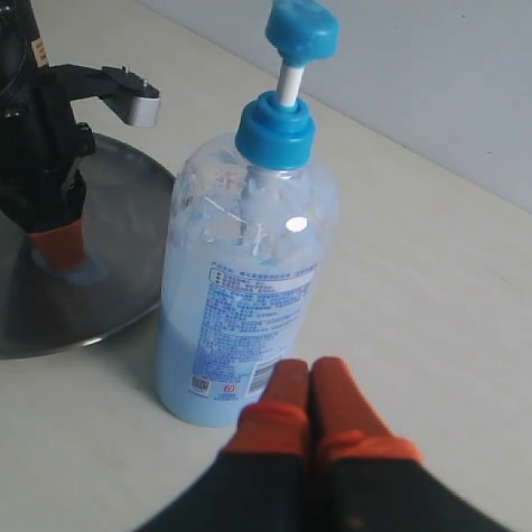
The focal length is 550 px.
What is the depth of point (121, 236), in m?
0.46
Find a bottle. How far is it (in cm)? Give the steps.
Location: (253, 213)
Endpoints: (175, 185), (328, 237)
Size in pixels = sqrt((328 - 175)**2 + (237 - 185)**2) = 162 px
Physical size ~ 8.0 cm
Distance = focal length * physical size / size in pixels = 550 * 8.0 / 162 = 27.2 cm
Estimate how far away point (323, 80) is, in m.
0.69
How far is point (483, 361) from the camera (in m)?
0.46
